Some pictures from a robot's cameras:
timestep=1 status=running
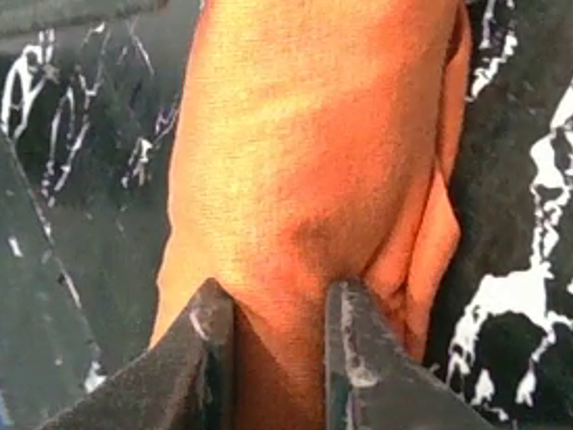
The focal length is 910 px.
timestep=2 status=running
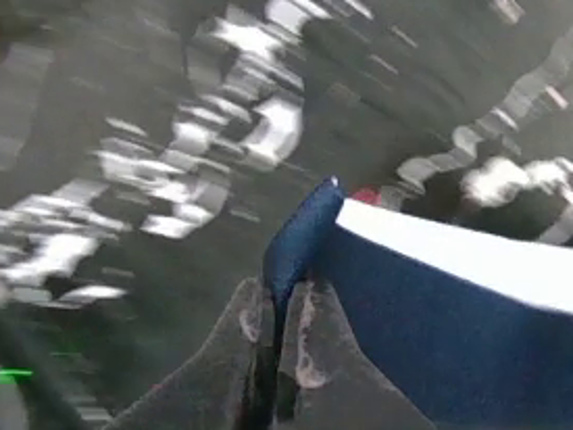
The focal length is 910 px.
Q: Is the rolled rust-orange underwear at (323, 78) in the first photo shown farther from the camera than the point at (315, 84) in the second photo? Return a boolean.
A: False
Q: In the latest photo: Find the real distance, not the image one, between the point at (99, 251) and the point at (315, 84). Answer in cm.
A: 12
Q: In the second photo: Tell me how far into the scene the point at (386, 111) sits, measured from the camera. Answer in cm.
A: 35
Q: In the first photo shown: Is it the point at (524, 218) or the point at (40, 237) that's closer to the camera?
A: point at (524, 218)
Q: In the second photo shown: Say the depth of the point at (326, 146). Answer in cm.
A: 36
